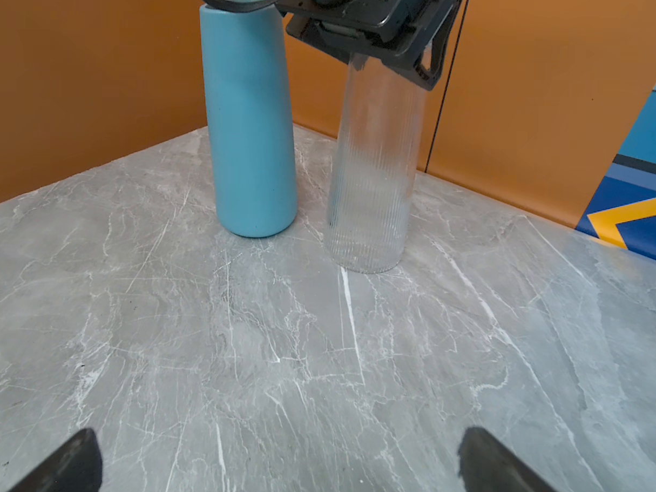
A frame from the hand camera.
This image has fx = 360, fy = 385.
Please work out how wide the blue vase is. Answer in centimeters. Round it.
8 centimeters.
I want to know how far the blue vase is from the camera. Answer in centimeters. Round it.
34 centimeters.
